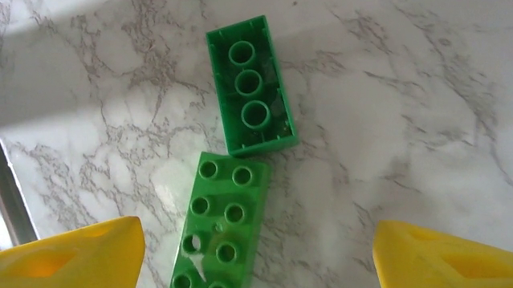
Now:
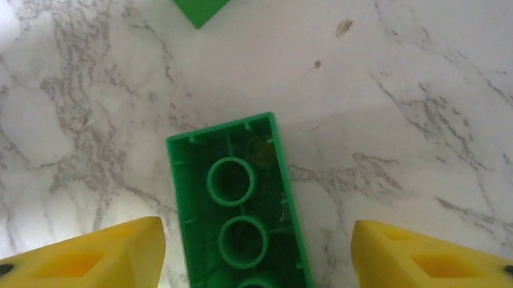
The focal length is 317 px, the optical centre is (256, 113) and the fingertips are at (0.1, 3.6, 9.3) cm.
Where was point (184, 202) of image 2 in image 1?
[216, 65]
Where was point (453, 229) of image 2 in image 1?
[374, 87]
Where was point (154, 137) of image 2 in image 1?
[194, 51]
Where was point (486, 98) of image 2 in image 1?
[394, 15]
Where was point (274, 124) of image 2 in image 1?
[266, 21]
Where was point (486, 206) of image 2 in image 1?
[393, 74]
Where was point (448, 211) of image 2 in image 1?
[371, 78]
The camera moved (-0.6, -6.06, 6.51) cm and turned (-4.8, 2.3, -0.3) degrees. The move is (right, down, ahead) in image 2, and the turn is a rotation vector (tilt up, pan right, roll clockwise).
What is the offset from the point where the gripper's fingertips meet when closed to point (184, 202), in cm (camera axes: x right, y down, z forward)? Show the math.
Same point in image 1: (216, 65)
Lens distortion: small
Without the rotation = (216, 65) rotated by (4.8, -2.3, 0.3) degrees = (203, 37)
Shift in y = 37 - 202 = -165 px
Pixels from centre = 37 - 113 = -76 px
Depth = (focal length × move down - pixels from centre × move ahead) / shift = (317 × (-6.06) - (-76) × 6.51) / (-165) = (-1921.02 - (-494.76)) / (-165) = -1426.26 / (-165) = 8.6 cm
Right of the camera = (x - centre x) × depth / focal length = (184 - 256) × 8.6 / 317 = -2.0 cm
Down from the camera = (y - centre y) × depth / focal length = (202 - 113) × 8.6 / 317 = 2.4 cm
Offset = (right, down, depth) - fingertips = (-2.0, 2.4, 8.6) - (0.1, 3.6, 9.3) = (-2.1, -1.2, -0.7) cm
If I closed now, would that point be between the fingertips? maybe
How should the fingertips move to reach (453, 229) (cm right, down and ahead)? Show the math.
Same point in image 1: (374, 87)
Lens distortion: small
Without the rotation = (374, 87) rotated by (4.8, -2.3, 0.3) degrees = (361, 61)
Shift in y = 61 - 229 = -168 px
Pixels from centre = 61 - 113 = -52 px
Depth = (focal length × move down - pixels from centre × move ahead) / shift = (317 × (-6.06) - (-52) × 6.51) / (-168) = (-1921.02 - (-338.52)) / (-168) = -1582.5 / (-168) = 9.4 cm
Right of the camera = (x - centre x) × depth / focal length = (453 - 256) × 9.4 / 317 = 5.8 cm
Down from the camera = (y - centre y) × depth / focal length = (229 - 113) × 9.4 / 317 = 3.4 cm
Offset = (right, down, depth) - fingertips = (5.8, 3.4, 9.4) - (0.1, 3.6, 9.3) = (5.7, -0.2, 0.1) cm
If I closed now, would that point be between the fingertips? no
